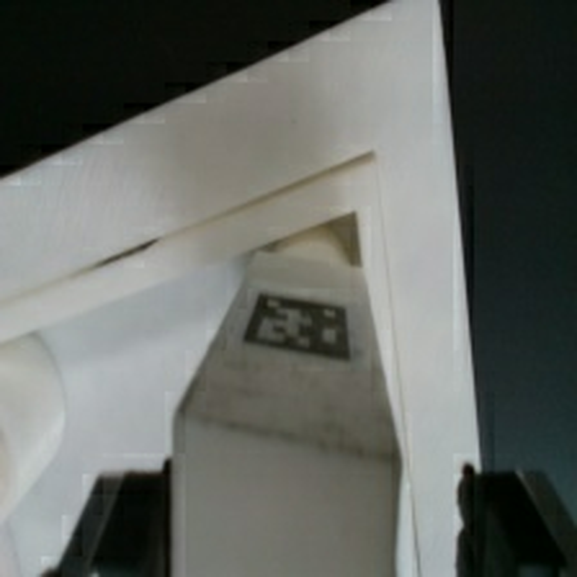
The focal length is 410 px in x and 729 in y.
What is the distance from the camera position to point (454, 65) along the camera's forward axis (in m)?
0.130

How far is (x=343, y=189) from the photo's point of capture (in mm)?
111

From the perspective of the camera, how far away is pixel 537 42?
12.7 centimetres

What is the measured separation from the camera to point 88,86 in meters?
0.141

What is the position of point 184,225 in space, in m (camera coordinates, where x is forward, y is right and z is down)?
(0.117, -0.031, -0.009)

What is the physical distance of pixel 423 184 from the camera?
4.29 inches

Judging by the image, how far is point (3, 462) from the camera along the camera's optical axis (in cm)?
13.1

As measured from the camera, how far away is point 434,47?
0.105 metres

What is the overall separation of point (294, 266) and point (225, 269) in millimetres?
41

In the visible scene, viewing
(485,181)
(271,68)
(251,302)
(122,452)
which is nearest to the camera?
(251,302)

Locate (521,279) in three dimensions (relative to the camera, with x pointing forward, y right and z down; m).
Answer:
(0.138, 0.077, -0.001)

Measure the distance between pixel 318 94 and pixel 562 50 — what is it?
0.264 ft

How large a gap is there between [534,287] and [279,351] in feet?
0.354

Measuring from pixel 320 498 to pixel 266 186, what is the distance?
67mm

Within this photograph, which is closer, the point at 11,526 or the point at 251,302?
the point at 251,302

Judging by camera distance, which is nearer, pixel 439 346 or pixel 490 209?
pixel 439 346

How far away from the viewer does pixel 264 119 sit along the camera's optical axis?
0.362 feet

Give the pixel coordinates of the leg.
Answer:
[289, 426]
